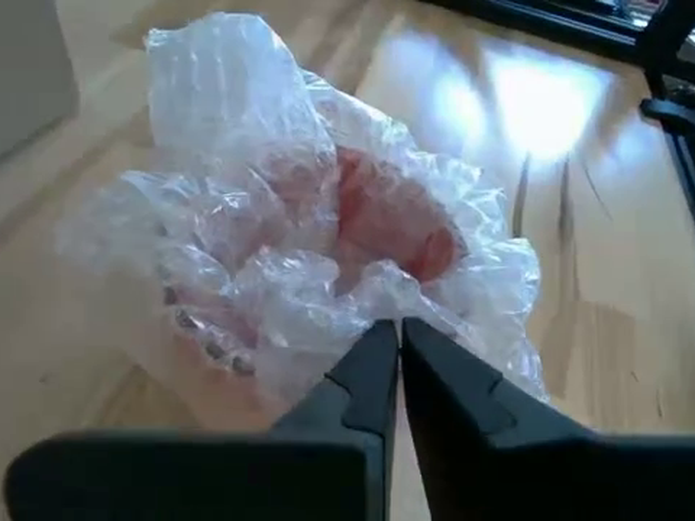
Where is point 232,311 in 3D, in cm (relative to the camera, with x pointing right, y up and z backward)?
(-3.1, -1.4, -12.4)

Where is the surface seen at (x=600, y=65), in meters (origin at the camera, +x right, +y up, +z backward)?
(0.291, 0.224, -0.540)

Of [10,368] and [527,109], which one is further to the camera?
[527,109]

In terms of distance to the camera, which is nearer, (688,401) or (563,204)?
(688,401)

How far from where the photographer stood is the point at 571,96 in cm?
47.4

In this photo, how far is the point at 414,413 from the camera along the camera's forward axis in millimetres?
90

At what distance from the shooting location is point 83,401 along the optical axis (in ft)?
0.642

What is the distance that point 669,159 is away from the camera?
1.397ft

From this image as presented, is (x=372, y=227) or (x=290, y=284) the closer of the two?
(x=290, y=284)

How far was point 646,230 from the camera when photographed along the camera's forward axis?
1.138 feet

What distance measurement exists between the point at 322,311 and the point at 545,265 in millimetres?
226

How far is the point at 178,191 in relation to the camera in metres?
0.135

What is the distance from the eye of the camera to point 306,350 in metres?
0.115

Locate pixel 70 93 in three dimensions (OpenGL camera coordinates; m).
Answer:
(-0.184, 0.111, -0.307)

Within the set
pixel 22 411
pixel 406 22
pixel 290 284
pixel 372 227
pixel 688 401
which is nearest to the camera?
pixel 290 284

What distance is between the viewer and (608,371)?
25.6 cm

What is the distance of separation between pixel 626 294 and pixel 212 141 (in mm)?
274

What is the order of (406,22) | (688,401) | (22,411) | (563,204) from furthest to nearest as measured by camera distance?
(406,22) > (563,204) > (688,401) > (22,411)

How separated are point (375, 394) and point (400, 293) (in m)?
0.053

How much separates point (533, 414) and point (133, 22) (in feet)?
1.522

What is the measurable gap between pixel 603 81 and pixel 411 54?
0.219m

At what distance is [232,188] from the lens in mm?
140

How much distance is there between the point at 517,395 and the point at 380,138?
0.359ft
